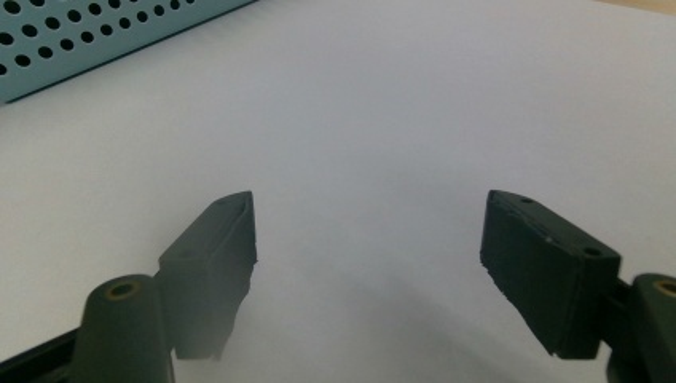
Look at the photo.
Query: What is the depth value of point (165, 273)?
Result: Approximately 6.5 centimetres.
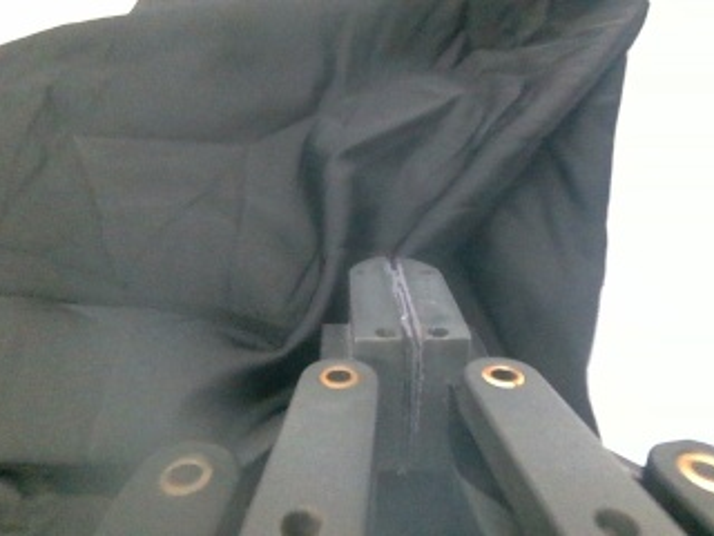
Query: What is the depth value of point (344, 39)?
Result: Approximately 16.9 centimetres.
